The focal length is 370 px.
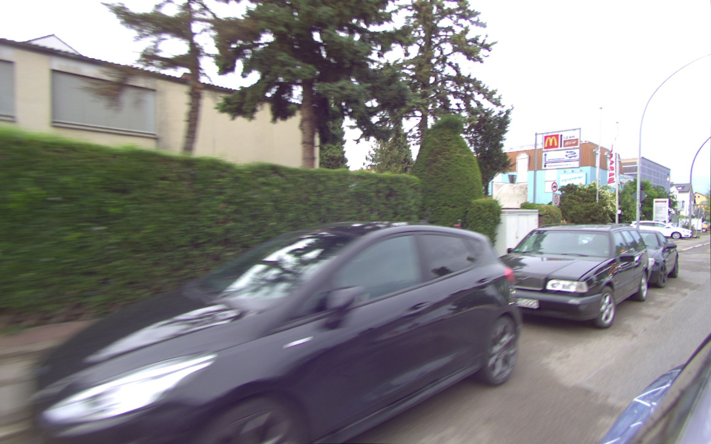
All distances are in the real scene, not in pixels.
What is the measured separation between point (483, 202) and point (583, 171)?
145ft

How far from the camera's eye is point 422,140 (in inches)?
426

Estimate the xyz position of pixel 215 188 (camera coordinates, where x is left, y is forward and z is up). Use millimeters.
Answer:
(1899, 5154, 398)

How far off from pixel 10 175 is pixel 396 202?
581 cm

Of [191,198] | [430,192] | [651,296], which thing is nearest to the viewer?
[191,198]

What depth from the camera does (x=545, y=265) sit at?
528 cm

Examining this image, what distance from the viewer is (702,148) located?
33398 mm

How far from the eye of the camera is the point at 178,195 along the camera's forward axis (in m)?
4.85

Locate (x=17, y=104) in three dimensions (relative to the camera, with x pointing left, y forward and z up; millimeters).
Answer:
(9839, 10851, 3216)

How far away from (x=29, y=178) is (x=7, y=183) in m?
0.18

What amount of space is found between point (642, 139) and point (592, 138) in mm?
31898

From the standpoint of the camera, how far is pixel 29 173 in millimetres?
3883

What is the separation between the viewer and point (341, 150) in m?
23.8

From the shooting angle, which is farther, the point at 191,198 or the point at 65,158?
the point at 191,198

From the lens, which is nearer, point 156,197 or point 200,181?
point 156,197

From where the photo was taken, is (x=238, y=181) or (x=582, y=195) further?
(x=582, y=195)

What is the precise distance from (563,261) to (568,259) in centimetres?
11

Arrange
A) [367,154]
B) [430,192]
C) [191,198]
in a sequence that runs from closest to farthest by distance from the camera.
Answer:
1. [191,198]
2. [430,192]
3. [367,154]

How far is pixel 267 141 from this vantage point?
52.6 feet

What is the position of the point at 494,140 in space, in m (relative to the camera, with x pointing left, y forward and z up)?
(-5.35, 13.66, 2.75)

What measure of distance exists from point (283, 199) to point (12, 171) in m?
3.20

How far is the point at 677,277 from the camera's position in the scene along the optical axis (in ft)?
32.1

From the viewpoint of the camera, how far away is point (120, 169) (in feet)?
14.4
